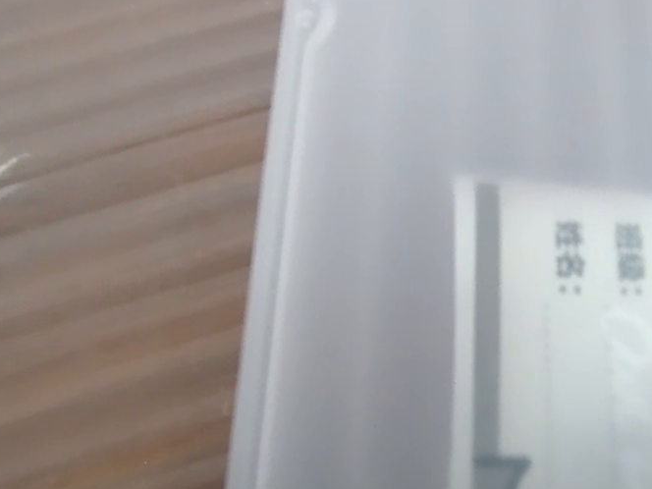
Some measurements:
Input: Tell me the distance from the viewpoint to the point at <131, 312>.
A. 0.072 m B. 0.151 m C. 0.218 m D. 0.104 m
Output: B.
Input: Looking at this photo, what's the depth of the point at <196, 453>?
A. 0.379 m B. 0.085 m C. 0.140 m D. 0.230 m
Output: C.
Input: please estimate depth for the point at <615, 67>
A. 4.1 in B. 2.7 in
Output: A.
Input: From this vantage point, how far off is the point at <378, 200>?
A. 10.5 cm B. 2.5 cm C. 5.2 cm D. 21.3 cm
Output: A.
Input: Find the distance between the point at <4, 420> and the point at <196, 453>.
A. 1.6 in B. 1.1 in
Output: A.
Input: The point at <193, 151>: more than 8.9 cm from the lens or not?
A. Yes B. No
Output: A.
